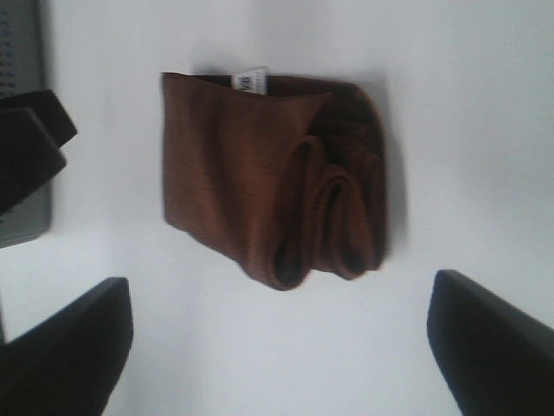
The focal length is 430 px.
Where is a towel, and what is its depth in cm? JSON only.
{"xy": [268, 210], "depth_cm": 24.6}
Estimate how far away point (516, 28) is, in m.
0.207
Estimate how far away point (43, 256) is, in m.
0.546
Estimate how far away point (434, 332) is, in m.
0.118
